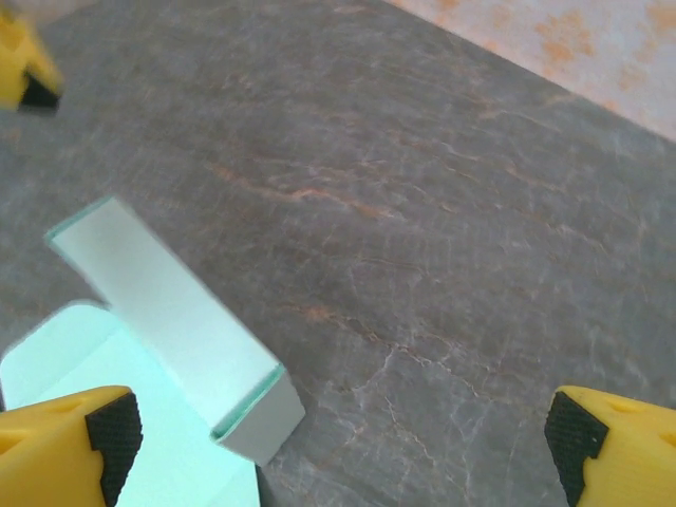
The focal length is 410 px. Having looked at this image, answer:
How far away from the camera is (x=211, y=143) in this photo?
0.400 meters

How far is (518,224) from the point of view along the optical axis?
0.336m

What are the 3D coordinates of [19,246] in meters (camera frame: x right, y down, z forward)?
(-0.276, -0.003, 0.350)

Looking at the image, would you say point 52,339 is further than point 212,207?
No

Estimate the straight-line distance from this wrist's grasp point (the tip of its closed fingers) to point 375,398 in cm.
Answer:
19.1

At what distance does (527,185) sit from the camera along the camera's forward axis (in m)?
0.355

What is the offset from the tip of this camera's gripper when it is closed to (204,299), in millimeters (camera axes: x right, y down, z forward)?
(-68, -11, 109)

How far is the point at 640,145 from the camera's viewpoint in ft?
1.221

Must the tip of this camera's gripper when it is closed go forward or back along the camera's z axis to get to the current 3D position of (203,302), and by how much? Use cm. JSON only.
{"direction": "forward", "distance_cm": 10.9}

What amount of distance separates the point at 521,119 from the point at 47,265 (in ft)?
1.455

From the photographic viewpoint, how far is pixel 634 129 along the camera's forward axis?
382 mm

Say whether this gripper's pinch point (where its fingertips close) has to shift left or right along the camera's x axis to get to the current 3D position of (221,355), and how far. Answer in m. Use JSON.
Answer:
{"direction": "left", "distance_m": 0.056}

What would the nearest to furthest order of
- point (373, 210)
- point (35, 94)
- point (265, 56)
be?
point (35, 94) < point (373, 210) < point (265, 56)

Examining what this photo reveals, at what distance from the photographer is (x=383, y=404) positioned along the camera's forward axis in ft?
0.888

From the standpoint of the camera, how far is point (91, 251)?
8.64 inches

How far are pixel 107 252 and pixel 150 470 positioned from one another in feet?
0.464

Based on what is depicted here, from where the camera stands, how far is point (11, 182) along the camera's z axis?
38.8 cm

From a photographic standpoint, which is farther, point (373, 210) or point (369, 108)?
point (369, 108)

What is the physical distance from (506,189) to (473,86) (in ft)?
0.446

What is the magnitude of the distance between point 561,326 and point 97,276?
0.969 ft

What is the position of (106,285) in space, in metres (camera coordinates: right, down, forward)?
(-0.120, 0.018, 0.208)

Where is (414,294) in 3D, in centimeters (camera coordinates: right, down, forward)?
(5.4, 3.3, 30.9)

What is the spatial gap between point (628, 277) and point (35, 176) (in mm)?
523

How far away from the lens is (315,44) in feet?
1.553

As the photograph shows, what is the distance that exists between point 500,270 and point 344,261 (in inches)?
4.71

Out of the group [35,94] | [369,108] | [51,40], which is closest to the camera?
[35,94]
